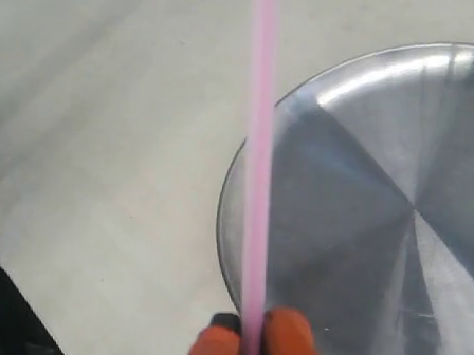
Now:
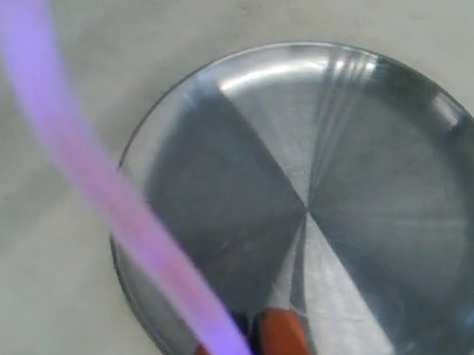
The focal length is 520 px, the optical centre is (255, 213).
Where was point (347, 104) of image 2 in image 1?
[454, 99]
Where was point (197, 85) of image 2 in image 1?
[297, 101]
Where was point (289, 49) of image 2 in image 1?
[388, 55]
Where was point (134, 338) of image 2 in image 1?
hidden
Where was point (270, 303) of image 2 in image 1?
[380, 305]
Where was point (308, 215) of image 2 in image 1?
[416, 213]
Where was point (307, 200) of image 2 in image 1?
[414, 199]
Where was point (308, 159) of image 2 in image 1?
[414, 158]
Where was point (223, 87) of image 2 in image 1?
[321, 100]
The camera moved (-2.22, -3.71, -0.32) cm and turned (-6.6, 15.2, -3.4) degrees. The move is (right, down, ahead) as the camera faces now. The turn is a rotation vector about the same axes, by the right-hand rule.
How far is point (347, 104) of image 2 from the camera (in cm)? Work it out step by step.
Same point in image 1: (454, 99)
Lens distortion: small
Without the rotation = (454, 99) rotated by (6.6, -15.2, 3.4) degrees = (319, 51)
Disparity in y = 51 - 104 = -53 px
Pixels from centre = 51 - 213 = -162 px
Depth = (focal length * move down - pixels from centre * move ahead) / disparity = (520 * (-3.71) - (-162) * (-0.32)) / (-53) = (-1929.2 - 51.84) / (-53) = -1981.04 / (-53) = 37.4 cm
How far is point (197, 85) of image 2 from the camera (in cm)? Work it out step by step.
Same point in image 1: (297, 101)
Lens distortion: small
Without the rotation = (297, 101) rotated by (6.6, -15.2, 3.4) degrees = (166, 33)
Disparity in y = 33 - 85 = -52 px
Pixels from centre = 33 - 213 = -180 px
Depth = (focal length * move down - pixels from centre * move ahead) / disparity = (520 * (-3.71) - (-180) * (-0.32)) / (-52) = (-1929.2 - 57.6) / (-52) = -1986.8 / (-52) = 38.2 cm
